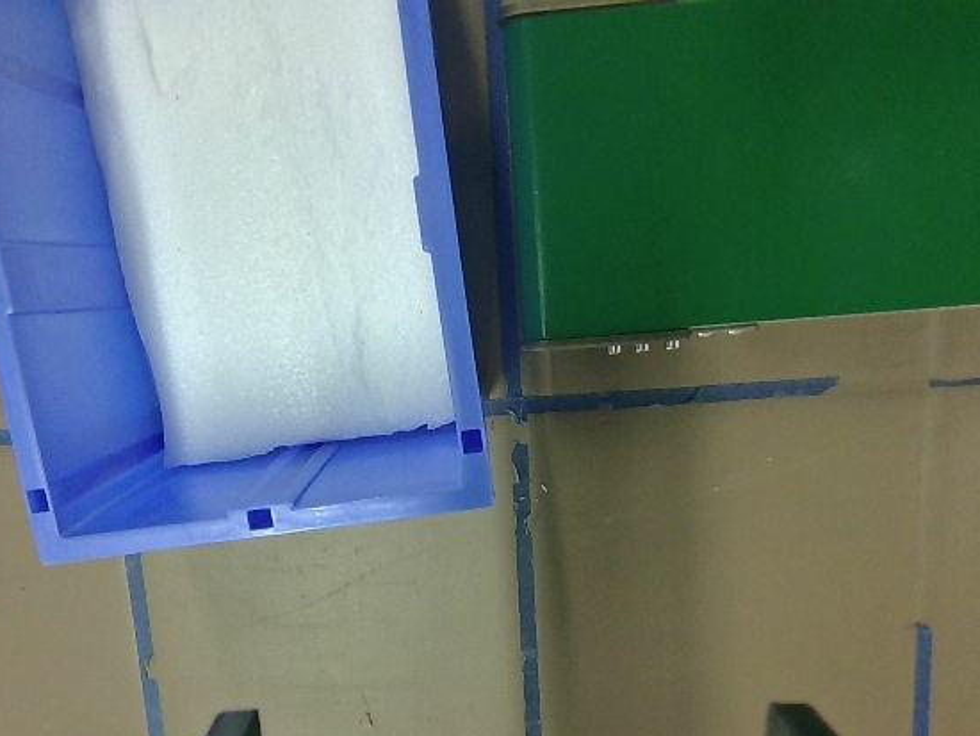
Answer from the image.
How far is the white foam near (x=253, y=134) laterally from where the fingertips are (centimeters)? Taken left-right from the claw, the white foam near (x=253, y=134) is located 11.3 centimeters left.
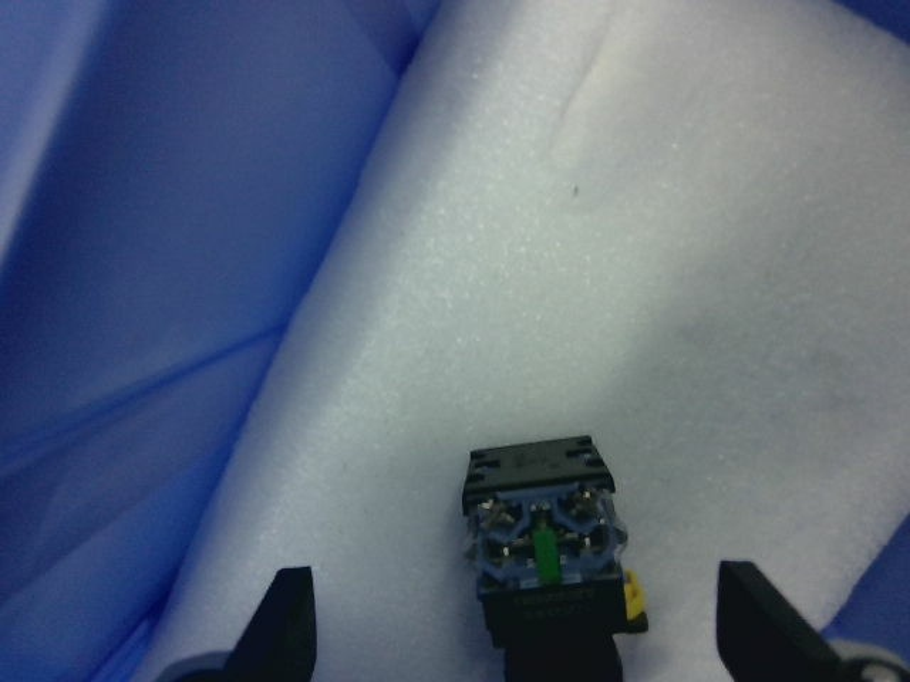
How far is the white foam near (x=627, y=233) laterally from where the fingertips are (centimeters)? Taken left-right from the claw, the white foam near (x=627, y=233) is located 3.0 centimeters right.
